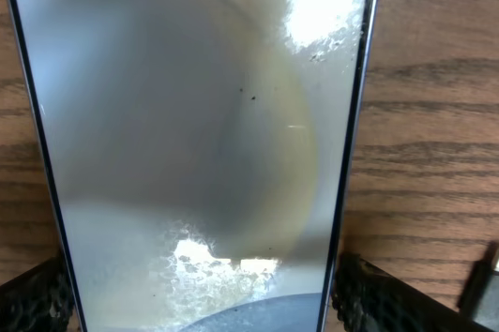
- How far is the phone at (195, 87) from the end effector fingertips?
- The Euclidean distance from the gripper fingertips to the phone at (195, 87) is 57 mm.
